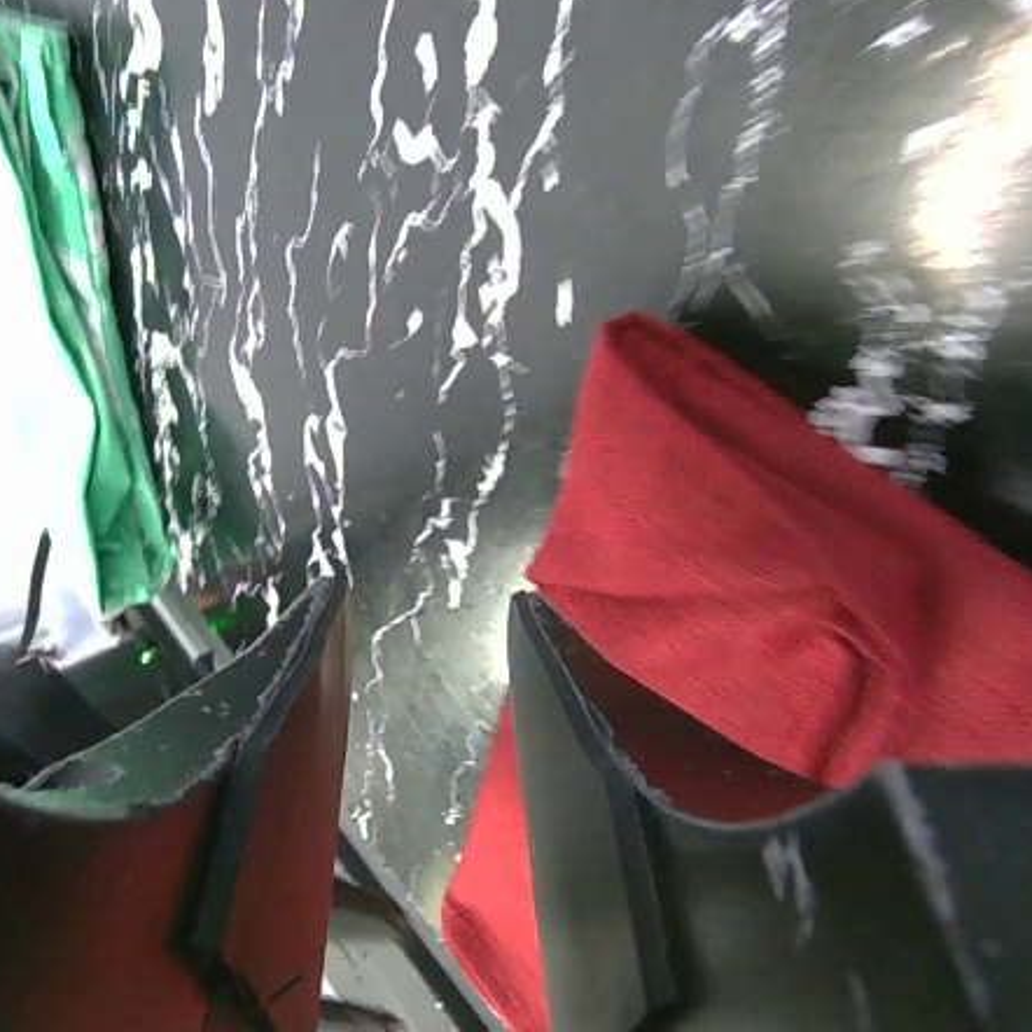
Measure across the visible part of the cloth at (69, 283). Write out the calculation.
Real size ≈ 28.3 cm
Opposite edges: (15, 17), (134, 603)
Size in pixels = sqrt((134 - 15)^2 + (603 - 17)^2) = 598 px
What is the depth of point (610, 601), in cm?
19.6
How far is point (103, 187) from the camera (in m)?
0.41
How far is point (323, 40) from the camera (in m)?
0.25
